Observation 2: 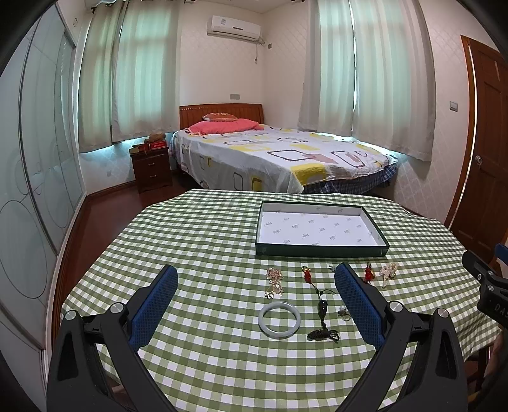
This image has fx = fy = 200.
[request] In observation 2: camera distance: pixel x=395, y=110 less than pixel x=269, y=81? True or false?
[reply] true
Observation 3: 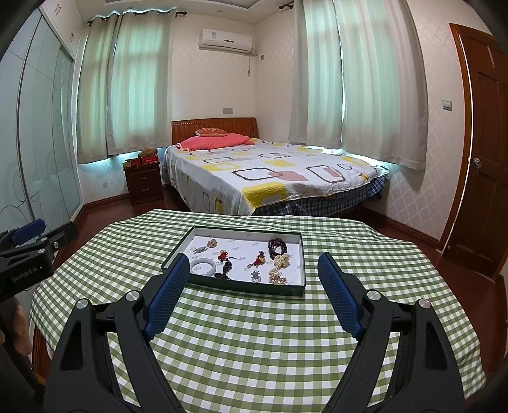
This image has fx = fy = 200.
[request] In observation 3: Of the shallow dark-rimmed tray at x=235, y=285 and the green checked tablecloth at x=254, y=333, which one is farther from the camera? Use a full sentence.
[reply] Between the green checked tablecloth at x=254, y=333 and the shallow dark-rimmed tray at x=235, y=285, the greater distance from the camera belongs to the shallow dark-rimmed tray.
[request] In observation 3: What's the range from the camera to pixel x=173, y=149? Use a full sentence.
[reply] Measured from the camera, pixel x=173, y=149 is 2.2 m away.
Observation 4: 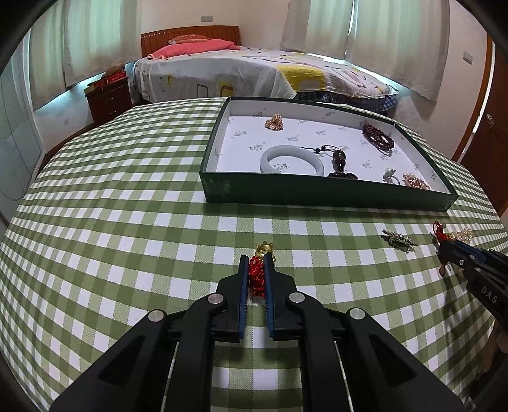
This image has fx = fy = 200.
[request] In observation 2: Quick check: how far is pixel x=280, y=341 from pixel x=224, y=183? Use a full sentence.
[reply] The 3D distance between pixel x=280, y=341 and pixel x=224, y=183 comes to 1.1 m.
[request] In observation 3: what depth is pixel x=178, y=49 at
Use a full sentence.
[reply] Pixel x=178, y=49 has a depth from the camera of 2.0 m.
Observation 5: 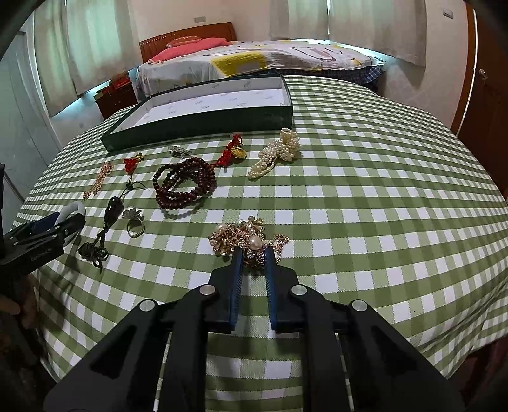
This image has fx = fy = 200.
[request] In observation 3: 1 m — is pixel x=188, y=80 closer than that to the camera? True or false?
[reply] false
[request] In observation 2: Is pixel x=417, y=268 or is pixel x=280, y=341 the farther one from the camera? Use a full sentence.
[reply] Comparing pixel x=280, y=341 and pixel x=417, y=268, the more distant object is pixel x=417, y=268.
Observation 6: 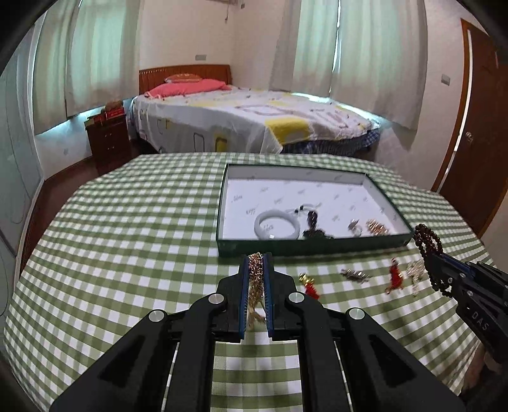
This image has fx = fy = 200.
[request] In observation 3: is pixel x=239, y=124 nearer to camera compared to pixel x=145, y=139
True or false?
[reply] false
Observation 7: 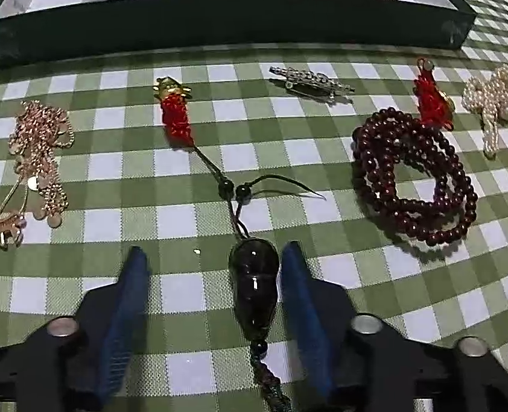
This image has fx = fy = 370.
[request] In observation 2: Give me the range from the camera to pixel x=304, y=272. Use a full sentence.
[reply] The z-distance from the camera to pixel x=304, y=272 is 0.4 m.
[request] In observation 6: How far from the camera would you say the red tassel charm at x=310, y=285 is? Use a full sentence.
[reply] The red tassel charm at x=310, y=285 is at a depth of 0.2 m.
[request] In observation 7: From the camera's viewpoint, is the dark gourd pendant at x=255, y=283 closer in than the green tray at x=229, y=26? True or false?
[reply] true
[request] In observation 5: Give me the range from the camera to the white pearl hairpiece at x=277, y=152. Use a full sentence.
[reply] The picture puts the white pearl hairpiece at x=277, y=152 at a depth of 0.2 m.
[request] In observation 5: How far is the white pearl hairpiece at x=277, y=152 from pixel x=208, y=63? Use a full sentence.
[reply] The real-world distance between the white pearl hairpiece at x=277, y=152 and pixel x=208, y=63 is approximately 0.6 m.
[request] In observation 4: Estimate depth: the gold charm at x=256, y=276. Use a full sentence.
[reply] The distance between the lens and the gold charm at x=256, y=276 is 0.1 m.
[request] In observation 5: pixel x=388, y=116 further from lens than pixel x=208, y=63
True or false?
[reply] false
